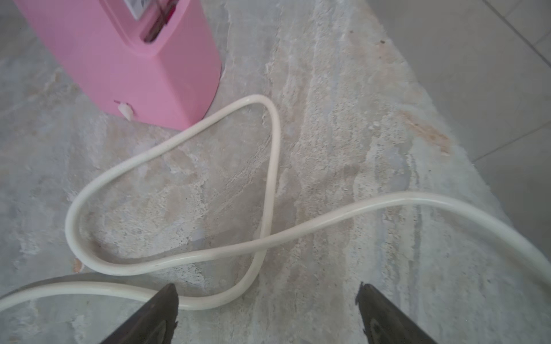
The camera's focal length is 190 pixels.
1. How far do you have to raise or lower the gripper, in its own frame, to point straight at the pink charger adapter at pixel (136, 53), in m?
0.102 m up
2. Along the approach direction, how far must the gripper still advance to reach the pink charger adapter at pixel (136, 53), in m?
0.085 m
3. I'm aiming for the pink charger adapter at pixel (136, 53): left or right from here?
left
